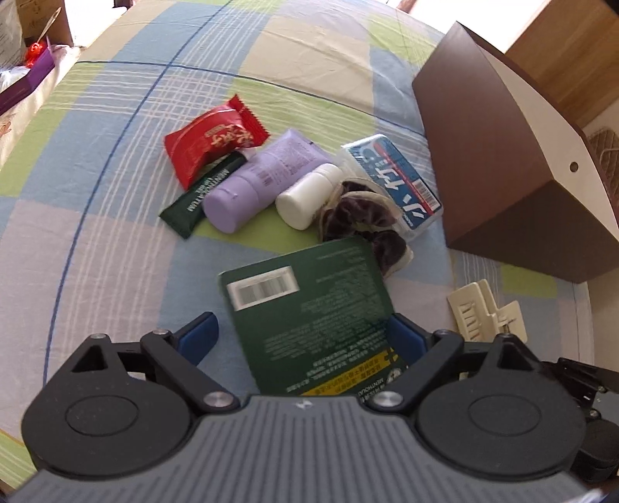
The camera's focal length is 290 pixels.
Point (233,466) or point (277,165): which one is farther away from the camera?
point (277,165)

Which has more distance from the camera: point (402,138) or point (180,360)?
point (402,138)

Length of the straight line joining point (402,138) and point (180,360)?
about 0.281 metres

How far from the camera would you say point (65,156) is?
about 0.163 metres

how far point (233,466) from point (102,118)
about 0.262 metres

